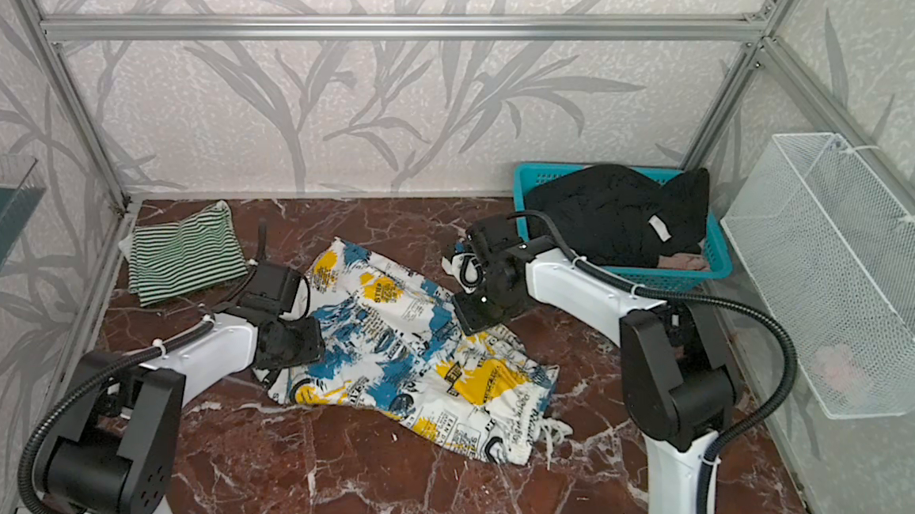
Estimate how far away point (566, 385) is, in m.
0.968
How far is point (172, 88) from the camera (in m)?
1.082
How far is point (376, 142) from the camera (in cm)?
118.7
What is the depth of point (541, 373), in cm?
89.2
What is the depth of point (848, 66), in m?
0.838
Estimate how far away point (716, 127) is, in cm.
111.3
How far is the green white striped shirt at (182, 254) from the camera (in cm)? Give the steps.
Edges: (129, 271), (235, 237)
True size ≈ 20.3 cm
Size in pixels = √((235 − 129)² + (271 − 237)²) = 111 px
Focal length ≈ 580 px
Distance from the camera = focal length × true size ÷ size in pixels = 580 × 20.3 ÷ 111 = 106.1 cm
